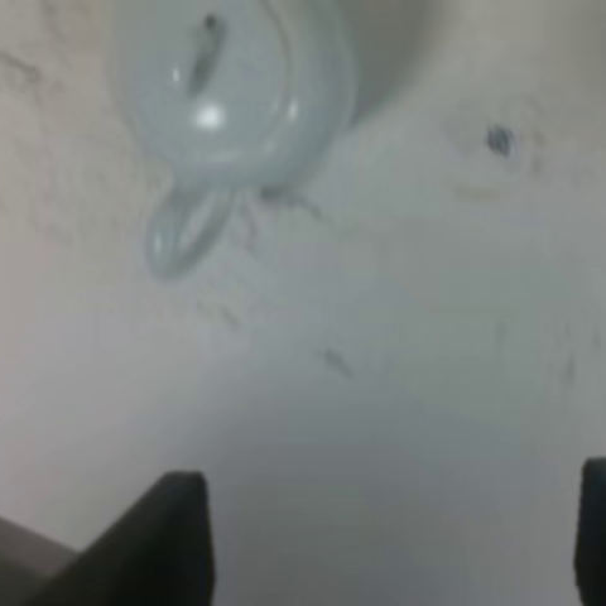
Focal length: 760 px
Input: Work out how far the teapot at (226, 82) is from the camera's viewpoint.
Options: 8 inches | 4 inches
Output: 8 inches
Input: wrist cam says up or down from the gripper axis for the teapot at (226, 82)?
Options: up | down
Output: up
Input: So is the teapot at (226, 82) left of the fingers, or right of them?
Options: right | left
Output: left
